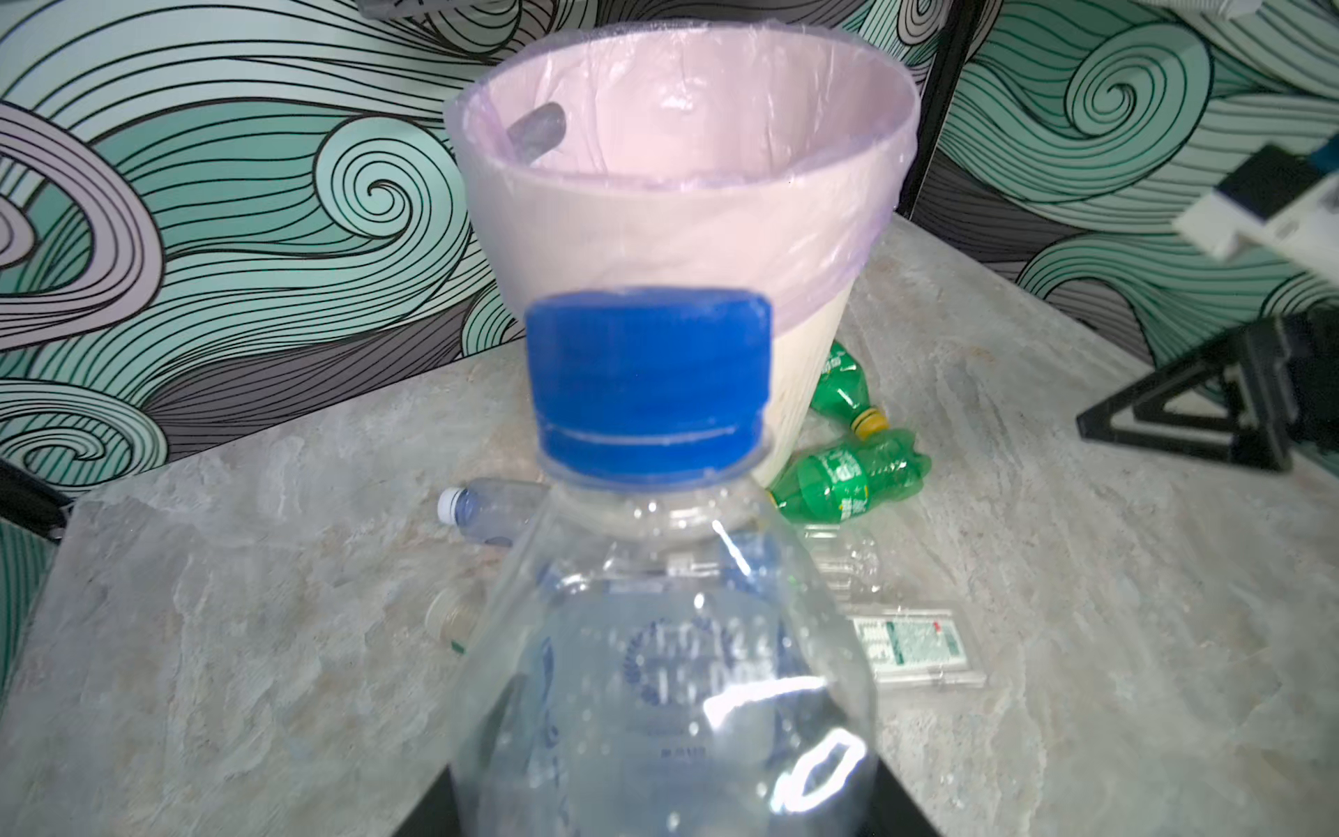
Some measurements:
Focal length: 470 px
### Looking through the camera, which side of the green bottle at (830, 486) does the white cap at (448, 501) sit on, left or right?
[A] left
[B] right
A

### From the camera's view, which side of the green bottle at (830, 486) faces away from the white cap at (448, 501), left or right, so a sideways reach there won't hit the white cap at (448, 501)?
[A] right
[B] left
A

